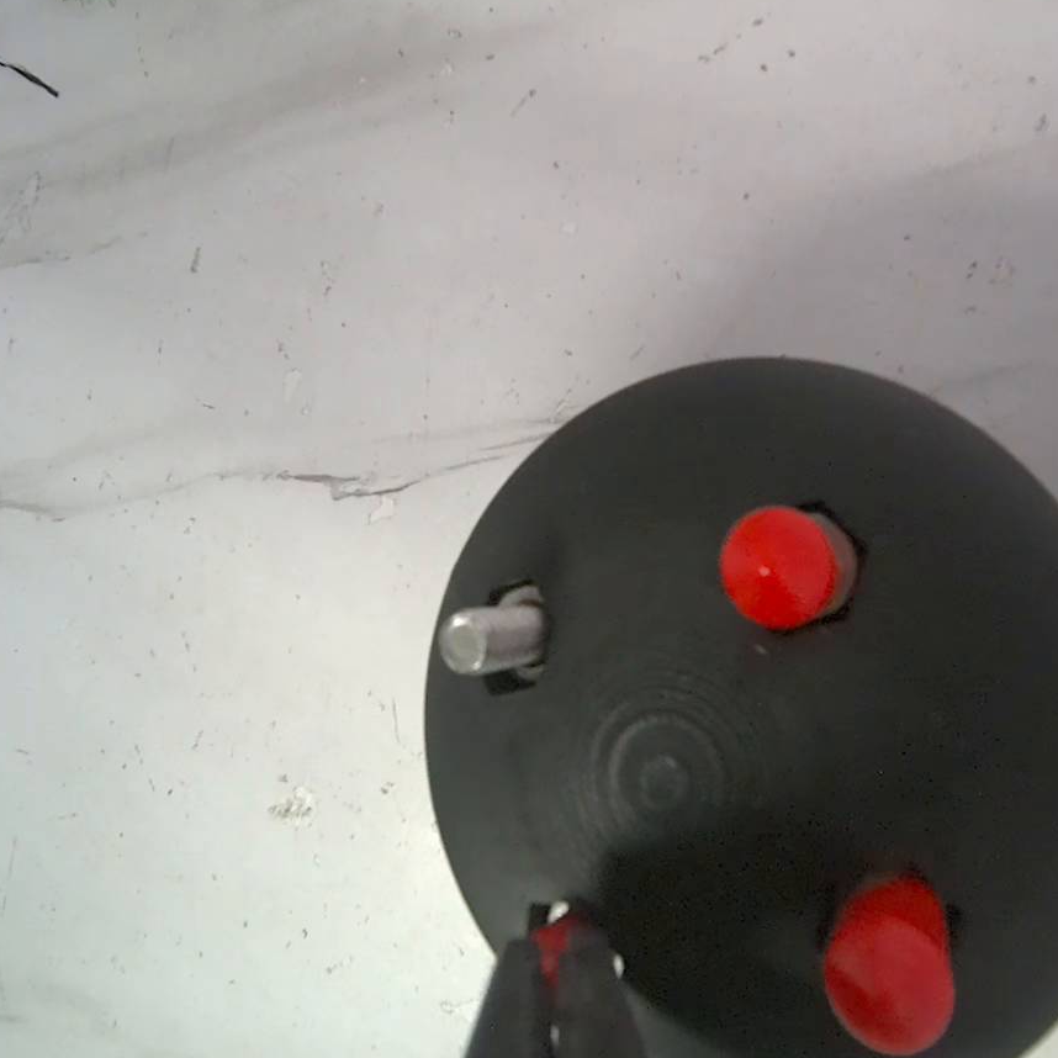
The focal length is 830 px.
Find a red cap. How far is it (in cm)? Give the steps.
Location: (892, 943)
Edges: (822, 973), (950, 961)
Apparent size = sqrt((950 - 822)^2 + (973 - 961)^2) = 129 px
Real size: about 1.2 cm
Distance = focal length * real size / apparent size = 830 * 1.2 / 129 = 7.7 cm
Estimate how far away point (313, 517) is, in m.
0.27
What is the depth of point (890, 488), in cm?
10.7
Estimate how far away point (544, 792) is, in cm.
10.9
